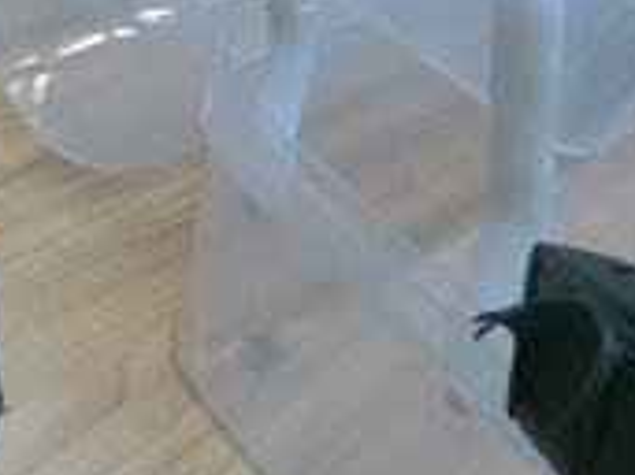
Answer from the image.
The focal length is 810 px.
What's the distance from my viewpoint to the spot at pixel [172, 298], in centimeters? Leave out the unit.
26
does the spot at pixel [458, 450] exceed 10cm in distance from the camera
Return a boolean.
True
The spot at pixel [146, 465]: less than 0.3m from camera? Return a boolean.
True
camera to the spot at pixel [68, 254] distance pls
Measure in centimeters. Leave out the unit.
26
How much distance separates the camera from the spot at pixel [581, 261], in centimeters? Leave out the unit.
10
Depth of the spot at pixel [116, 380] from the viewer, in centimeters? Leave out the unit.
23
